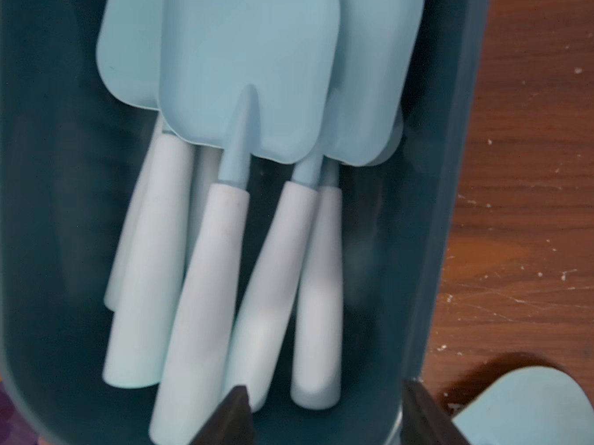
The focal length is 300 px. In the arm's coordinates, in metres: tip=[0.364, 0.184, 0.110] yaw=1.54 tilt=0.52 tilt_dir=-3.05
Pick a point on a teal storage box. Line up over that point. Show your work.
Teal storage box: pixel (30, 242)
Spot straight below the gripper: (324, 352)
Offset right in the image ~ -0.126 m
Offset up in the image ~ 0.047 m
Image right, in the arm's axes = (cos(yaw), sin(yaw)) = (cos(1.54), sin(1.54)) = (0.031, 1.000)
Image up, in the arm's axes = (-sin(yaw), cos(yaw)) = (-1.000, 0.031)
Move = offset right * image right + offset up * image up = -0.126 * (0.031, 1.000) + 0.047 * (-1.000, 0.031) = (-0.051, -0.125) m
New position = tip + move = (0.364, 0.184) + (-0.051, -0.125) = (0.313, 0.059) m
Distance to move = sqrt((-0.051)**2 + (-0.125)**2) = 0.135 m
Lined up already (within 0.02 m)? 0.135 >= 0.02, so no
